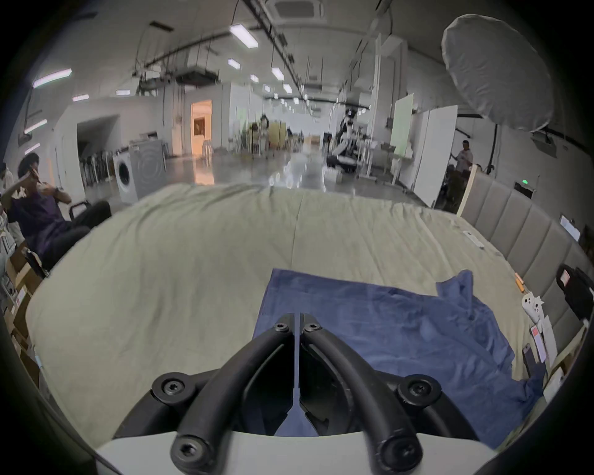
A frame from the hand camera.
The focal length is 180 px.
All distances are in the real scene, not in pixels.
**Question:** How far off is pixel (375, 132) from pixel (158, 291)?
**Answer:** 6.04 meters.

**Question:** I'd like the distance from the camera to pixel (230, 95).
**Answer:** 4.81 meters.

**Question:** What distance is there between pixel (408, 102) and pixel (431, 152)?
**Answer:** 1.44 meters.

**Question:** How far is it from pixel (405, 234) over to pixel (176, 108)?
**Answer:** 8.19 meters.

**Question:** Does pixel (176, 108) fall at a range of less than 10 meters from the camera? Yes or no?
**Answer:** Yes.

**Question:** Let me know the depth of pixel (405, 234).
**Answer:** 0.58 meters.

